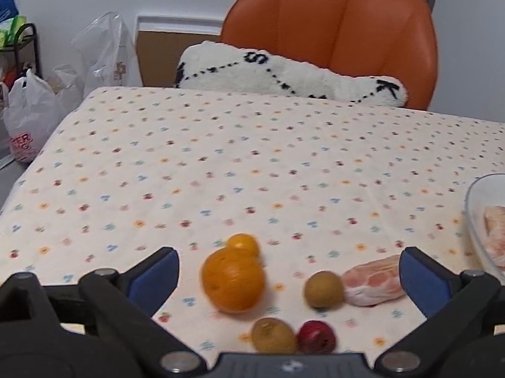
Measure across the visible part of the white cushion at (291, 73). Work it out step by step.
Real size ~ 46.7 cm
Edges: (177, 63), (402, 83)
Size in pixels = sqrt((402 - 177)**2 + (83 - 63)**2) = 226 px
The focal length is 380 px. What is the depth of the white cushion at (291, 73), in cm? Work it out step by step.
Depth = focal length * real size / size in pixels = 380 * 46.7 / 226 = 78.5 cm
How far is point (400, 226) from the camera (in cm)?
32.7
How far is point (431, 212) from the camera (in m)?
0.350
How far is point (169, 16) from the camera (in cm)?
152.3
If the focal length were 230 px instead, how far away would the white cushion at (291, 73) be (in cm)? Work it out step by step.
Depth = focal length * real size / size in pixels = 230 * 46.7 / 226 = 47.5 cm
